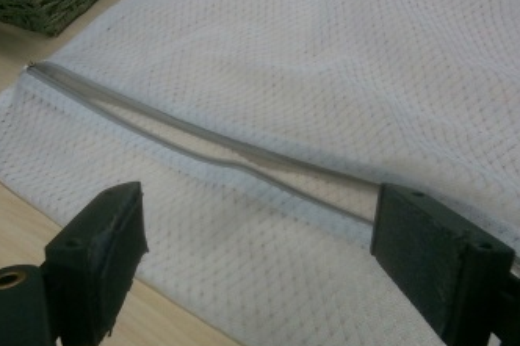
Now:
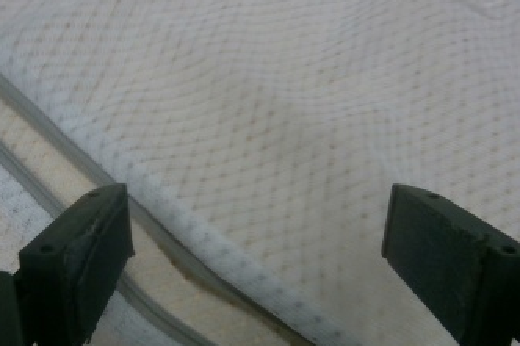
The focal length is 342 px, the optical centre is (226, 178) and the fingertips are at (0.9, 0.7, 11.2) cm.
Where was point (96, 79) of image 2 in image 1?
[183, 88]
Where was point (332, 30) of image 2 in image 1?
[307, 29]
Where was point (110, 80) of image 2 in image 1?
[191, 86]
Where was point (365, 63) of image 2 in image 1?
[332, 39]
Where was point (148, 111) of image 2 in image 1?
[215, 96]
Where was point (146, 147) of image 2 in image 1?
[219, 110]
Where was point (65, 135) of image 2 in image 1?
[174, 118]
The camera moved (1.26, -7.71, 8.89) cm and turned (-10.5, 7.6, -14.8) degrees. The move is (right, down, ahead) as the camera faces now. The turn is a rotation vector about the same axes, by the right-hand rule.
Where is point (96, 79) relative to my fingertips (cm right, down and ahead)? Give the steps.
In image 1: (183, 88)
Lens distortion: small
Without the rotation = (183, 88) rotated by (10.5, -7.6, 14.8) degrees = (167, -1)
Parallax in y = -1 - 79 = -80 px
Pixels from centre = -1 - 178 = -179 px
Depth = (focal length × move down - pixels from centre × move ahead) / parallax = (342 × (-7.71) - (-179) × 8.89) / (-80) = (-2636.82 - (-1591.31)) / (-80) = -1045.51 / (-80) = 13.1 cm
Right of the camera = (x - centre x) × depth / focal length = (96 - 226) × 13.1 / 342 = -5.0 cm
Down from the camera = (y - centre y) × depth / focal length = (79 - 178) × 13.1 / 342 = -3.8 cm
From the fingertips = (right, down, depth) - fingertips = (-5.0, -3.8, 13.1) - (0.9, 0.7, 11.2) = (-5.9, -4.5, 1.9) cm
Between the fingers? no
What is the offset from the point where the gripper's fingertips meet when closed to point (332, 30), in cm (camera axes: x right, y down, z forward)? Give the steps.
In image 1: (307, 29)
Lens distortion: small
Without the rotation = (307, 29) rotated by (10.5, -7.6, 14.8) degrees = (312, -23)
Parallax in y = -23 - 30 = -53 px
Pixels from centre = -23 - 178 = -201 px
Depth = (focal length × move down - pixels from centre × move ahead) / parallax = (342 × (-7.71) - (-201) × 8.89) / (-53) = (-2636.82 - (-1786.89)) / (-53) = -849.93 / (-53) = 16.0 cm
Right of the camera = (x - centre x) × depth / focal length = (332 - 226) × 16.0 / 342 = 5.0 cm
Down from the camera = (y - centre y) × depth / focal length = (30 - 178) × 16.0 / 342 = -6.9 cm
From the fingertips = (right, down, depth) - fingertips = (5.0, -6.9, 16.0) - (0.9, 0.7, 11.2) = (4.1, -7.6, 4.8) cm
Between the fingers? no
